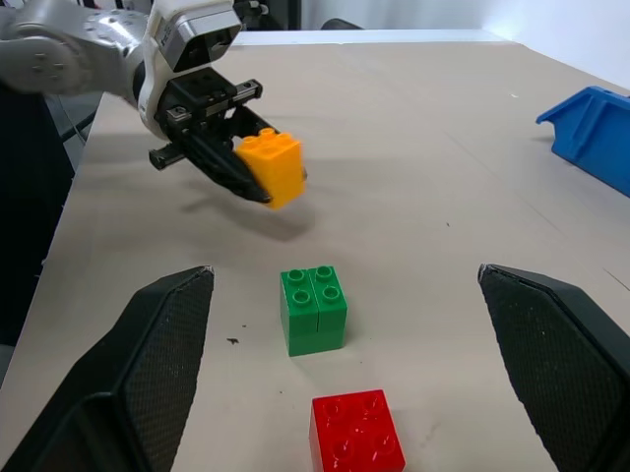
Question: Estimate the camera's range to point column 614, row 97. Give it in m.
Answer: around 0.358 metres

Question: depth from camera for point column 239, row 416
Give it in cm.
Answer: around 18.4 centimetres

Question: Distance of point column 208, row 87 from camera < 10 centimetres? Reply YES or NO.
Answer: NO

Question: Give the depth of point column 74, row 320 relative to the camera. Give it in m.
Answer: around 0.224 metres

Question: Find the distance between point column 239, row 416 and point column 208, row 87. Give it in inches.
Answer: around 8.0 inches

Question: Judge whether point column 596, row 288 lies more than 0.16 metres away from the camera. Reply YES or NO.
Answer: YES

